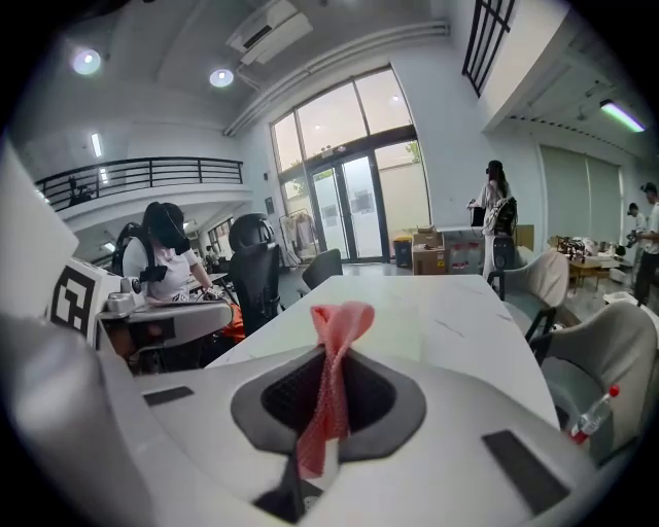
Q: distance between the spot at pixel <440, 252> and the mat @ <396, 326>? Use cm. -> Roughly 220.8 cm in a straight line.
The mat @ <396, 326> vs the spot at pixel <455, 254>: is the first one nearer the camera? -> yes
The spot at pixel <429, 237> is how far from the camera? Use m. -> Depth: 2.313 m.
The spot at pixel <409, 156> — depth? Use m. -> Around 2.517 m.
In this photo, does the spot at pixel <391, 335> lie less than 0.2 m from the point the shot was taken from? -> no
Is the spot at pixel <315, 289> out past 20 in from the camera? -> yes
